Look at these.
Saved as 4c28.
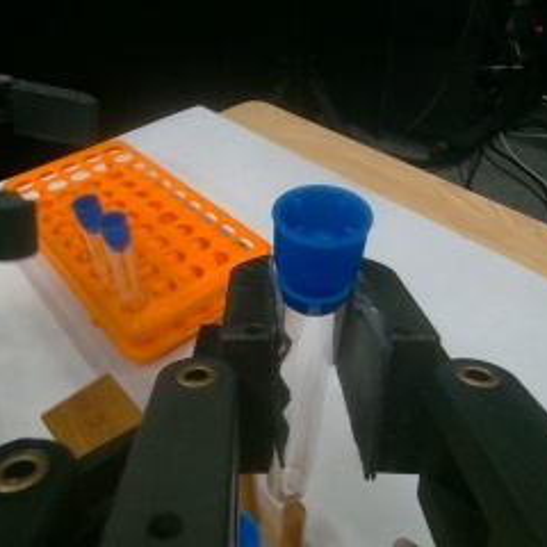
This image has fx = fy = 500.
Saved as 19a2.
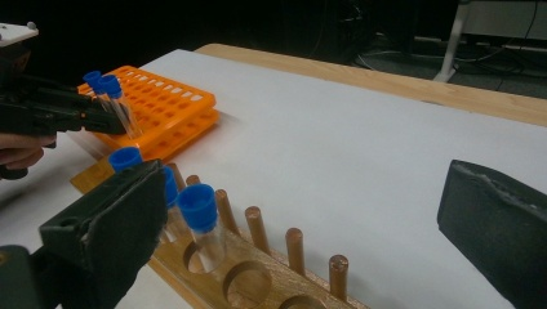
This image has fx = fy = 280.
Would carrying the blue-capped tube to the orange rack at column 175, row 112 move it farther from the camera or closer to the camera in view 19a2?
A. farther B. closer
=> A
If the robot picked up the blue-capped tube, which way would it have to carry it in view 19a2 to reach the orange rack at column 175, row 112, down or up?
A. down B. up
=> B
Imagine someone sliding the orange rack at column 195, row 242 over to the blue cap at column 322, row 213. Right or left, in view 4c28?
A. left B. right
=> B
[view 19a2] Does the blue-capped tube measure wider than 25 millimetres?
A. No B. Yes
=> A
